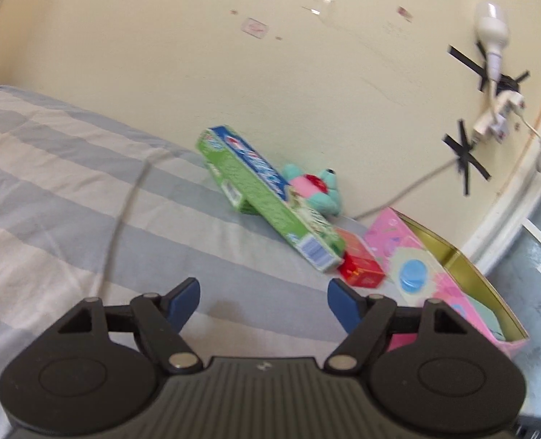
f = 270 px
What distance separates the striped bed sheet at (70, 168) from the open pink tin at (396, 240) in centimetres?
Answer: Approximately 43 centimeters.
Looking at this photo, is the open pink tin at (396, 240) farther from the camera than the small red box at (361, 266)? Return a boolean.
Answer: True
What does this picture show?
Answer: A black gripper reaches over a striped cloth toward a few colourful boxes, a small teal and red toy, and a pink container near a plain wall.
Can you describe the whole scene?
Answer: The view looks past two black gripper fingers across a striped grey cloth. A long green and blue box, a small red box and a teal and red toy lie near a cream wall, with an open pink container to their right. Part of a white device with black pieces shows at the upper right.
What is the distance between the camera and the surface at (216, 85) in centimetres?
Answer: It's about 36 centimeters away.
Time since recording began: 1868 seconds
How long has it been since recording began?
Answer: 1868 seconds
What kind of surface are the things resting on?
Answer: They are resting on a cloth with wide grey and pale stripes.
At what distance from the camera does the striped bed sheet at (70, 168) appear in centimetres?
Answer: The striped bed sheet at (70, 168) sits about 21 centimeters away.
